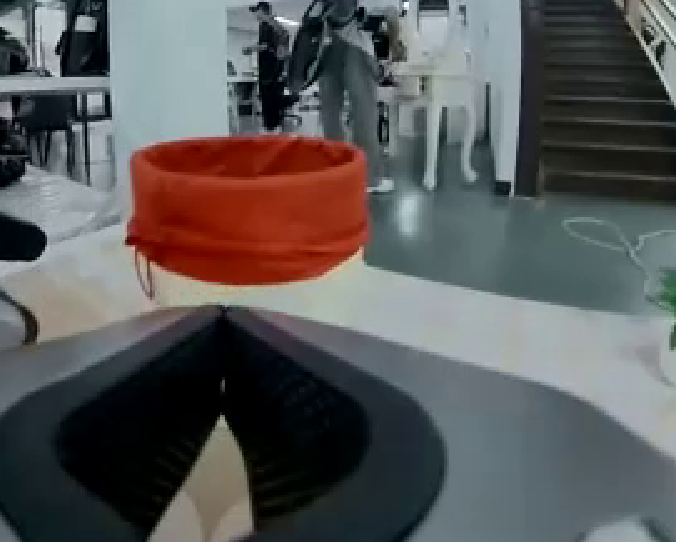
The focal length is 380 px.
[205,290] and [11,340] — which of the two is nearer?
[11,340]

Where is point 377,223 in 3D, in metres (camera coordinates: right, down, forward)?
(0.216, -0.245, 2.085)

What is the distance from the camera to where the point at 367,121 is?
2202mm

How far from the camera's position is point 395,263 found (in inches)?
67.42

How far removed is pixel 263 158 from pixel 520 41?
90.48 inches

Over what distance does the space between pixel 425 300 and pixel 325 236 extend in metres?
0.26

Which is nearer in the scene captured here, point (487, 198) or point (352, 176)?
point (352, 176)

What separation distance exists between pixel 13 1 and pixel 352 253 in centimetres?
191.9

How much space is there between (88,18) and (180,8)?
320 mm

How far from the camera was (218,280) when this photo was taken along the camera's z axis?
0.22 meters

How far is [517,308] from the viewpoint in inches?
17.58

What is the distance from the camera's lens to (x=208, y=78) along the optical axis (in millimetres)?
834

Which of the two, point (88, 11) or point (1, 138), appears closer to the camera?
point (88, 11)

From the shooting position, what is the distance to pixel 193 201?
19.9cm

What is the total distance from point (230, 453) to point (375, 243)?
164.7cm

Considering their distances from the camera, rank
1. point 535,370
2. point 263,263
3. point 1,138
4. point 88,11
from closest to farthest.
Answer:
point 263,263 → point 535,370 → point 88,11 → point 1,138

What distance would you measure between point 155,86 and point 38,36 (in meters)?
5.45

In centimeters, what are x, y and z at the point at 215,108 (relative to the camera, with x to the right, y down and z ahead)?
(-31.4, -41.7, 89.3)

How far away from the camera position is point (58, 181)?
1203mm

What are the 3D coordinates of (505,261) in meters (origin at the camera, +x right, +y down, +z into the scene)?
(0.719, -0.014, 1.701)

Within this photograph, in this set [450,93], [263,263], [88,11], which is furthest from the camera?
[450,93]

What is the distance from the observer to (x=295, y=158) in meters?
0.34

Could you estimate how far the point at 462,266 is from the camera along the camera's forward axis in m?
1.68
